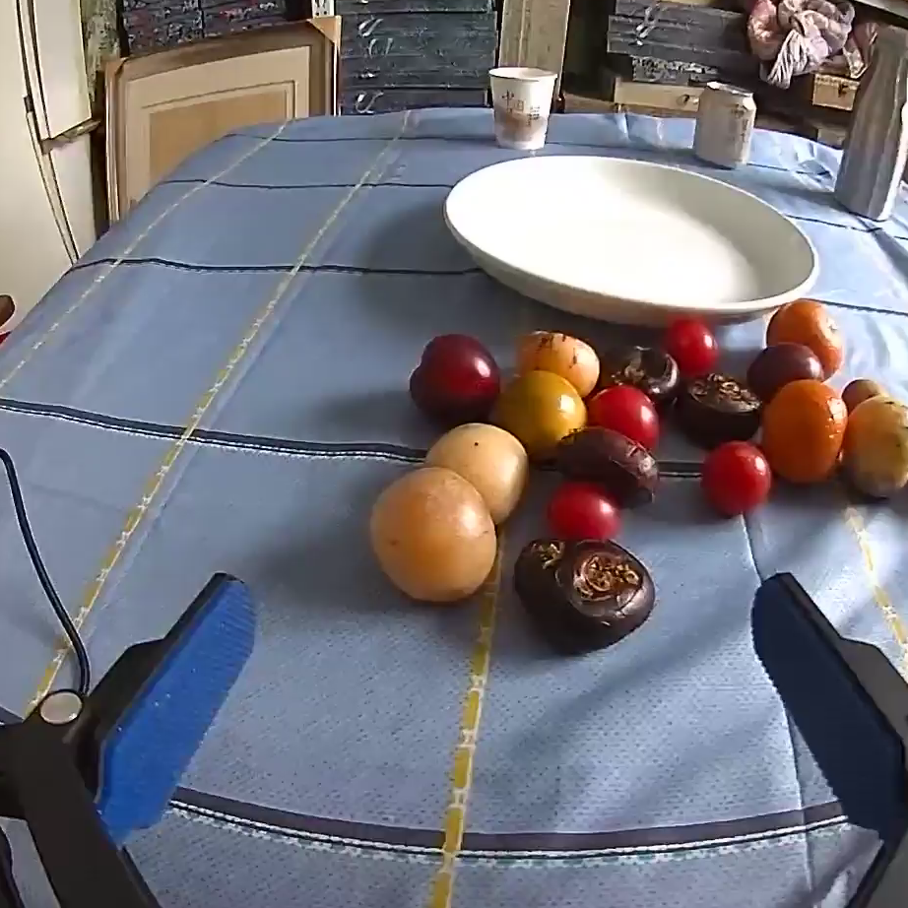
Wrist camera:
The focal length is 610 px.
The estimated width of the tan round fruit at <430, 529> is 4.1 centimetres.
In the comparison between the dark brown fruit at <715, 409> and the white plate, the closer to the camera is the dark brown fruit.
